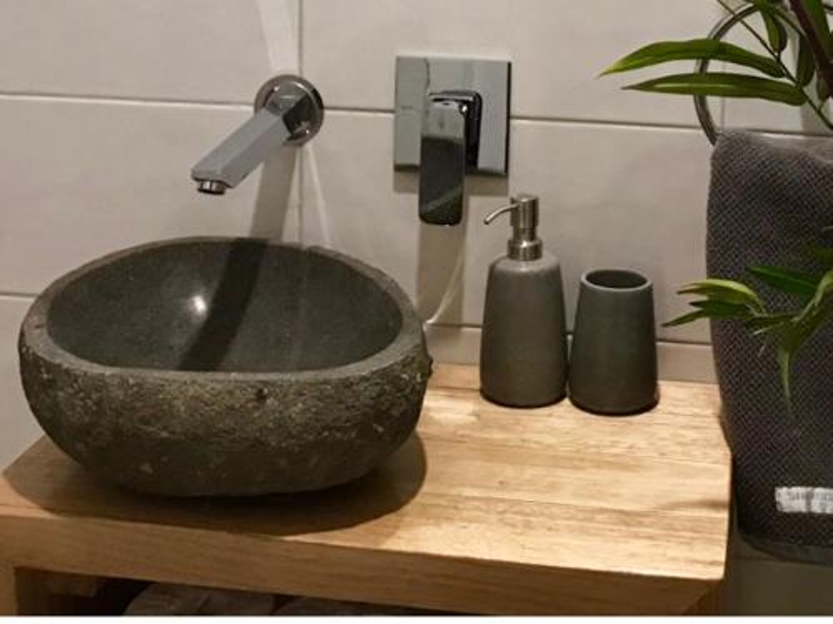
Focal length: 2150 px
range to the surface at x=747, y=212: 1.8 meters
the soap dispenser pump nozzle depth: 1.9 meters
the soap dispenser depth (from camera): 1.9 meters
